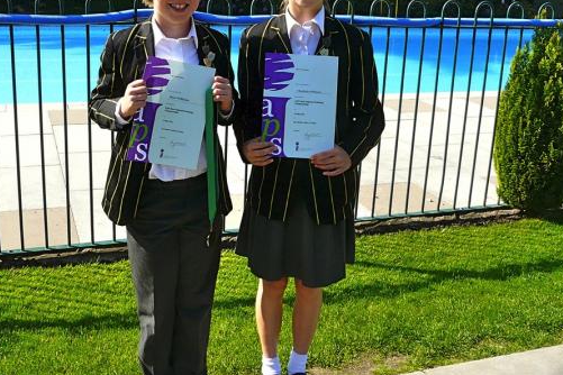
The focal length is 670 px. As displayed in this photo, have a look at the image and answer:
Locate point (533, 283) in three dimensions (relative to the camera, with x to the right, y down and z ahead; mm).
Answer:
(1461, 557, 3996)

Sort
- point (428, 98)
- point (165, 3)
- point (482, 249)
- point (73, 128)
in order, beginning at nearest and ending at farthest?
point (165, 3) < point (482, 249) < point (73, 128) < point (428, 98)

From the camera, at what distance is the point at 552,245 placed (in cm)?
458

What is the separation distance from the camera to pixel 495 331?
3.45m

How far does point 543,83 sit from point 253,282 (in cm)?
243

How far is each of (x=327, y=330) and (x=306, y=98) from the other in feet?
4.75

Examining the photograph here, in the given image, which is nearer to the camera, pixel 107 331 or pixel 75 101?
pixel 107 331

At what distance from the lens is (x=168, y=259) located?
7.88 feet

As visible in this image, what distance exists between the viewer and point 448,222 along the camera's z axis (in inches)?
193

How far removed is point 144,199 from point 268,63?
0.65 m

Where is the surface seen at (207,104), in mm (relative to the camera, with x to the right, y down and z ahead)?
(-250, -278, 2229)

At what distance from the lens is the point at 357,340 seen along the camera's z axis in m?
3.28

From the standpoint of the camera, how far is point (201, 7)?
14183 millimetres

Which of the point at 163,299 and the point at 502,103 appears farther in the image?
the point at 502,103

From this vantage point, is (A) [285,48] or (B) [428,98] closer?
(A) [285,48]

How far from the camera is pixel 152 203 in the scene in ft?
7.67

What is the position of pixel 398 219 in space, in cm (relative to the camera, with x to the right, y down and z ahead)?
(84, 23, 487)

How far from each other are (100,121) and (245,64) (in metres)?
0.56

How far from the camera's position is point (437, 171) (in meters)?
6.07

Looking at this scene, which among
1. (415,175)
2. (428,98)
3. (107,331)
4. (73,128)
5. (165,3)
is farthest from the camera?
(428,98)

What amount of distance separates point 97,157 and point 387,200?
2621 mm

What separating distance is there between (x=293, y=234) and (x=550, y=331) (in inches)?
68.1

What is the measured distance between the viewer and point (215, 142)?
2344 mm
